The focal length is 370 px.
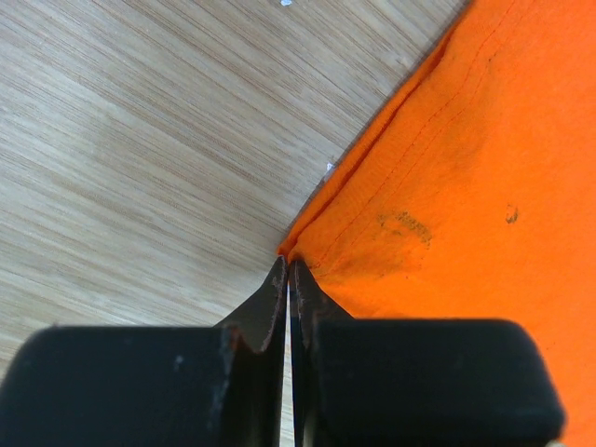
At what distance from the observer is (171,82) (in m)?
0.118

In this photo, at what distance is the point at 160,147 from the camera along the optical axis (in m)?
0.125

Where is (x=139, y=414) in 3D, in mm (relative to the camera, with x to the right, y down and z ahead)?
(-13, 15, 29)

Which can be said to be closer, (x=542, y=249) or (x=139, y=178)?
(x=139, y=178)

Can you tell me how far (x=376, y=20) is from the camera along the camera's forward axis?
0.122m

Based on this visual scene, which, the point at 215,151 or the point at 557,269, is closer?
the point at 215,151

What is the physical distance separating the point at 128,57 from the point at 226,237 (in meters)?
0.069

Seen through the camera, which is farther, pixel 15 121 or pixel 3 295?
pixel 3 295

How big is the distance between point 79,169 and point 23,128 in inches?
0.77

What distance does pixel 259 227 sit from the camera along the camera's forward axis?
144 mm

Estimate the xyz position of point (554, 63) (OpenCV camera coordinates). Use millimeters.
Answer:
(97, -61, 137)

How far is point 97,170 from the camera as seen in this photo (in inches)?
4.89

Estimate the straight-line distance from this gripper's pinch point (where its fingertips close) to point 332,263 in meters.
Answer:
0.018

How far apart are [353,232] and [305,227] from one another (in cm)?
2.0

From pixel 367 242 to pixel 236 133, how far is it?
0.069 m

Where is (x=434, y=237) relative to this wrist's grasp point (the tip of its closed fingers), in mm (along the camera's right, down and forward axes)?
(62, -13, 9)

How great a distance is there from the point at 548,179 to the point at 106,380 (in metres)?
0.182

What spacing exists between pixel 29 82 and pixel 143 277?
0.075 metres

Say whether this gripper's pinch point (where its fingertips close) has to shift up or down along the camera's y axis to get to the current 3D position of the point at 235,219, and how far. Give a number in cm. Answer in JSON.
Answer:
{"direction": "up", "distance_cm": 2.1}

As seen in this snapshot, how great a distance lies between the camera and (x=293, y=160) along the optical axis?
0.136 metres

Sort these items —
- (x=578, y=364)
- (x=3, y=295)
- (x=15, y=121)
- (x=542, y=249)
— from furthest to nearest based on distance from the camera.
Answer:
(x=578, y=364)
(x=542, y=249)
(x=3, y=295)
(x=15, y=121)

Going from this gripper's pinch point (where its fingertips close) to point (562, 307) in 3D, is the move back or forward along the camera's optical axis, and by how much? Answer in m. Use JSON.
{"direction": "forward", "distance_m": 0.042}

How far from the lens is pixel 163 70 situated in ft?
0.381

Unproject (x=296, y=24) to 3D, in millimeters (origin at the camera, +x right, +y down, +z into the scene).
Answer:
(-1, -65, 118)

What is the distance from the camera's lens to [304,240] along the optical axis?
5.79 inches

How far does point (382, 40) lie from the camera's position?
0.125m

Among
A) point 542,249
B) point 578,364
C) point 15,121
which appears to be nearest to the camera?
point 15,121
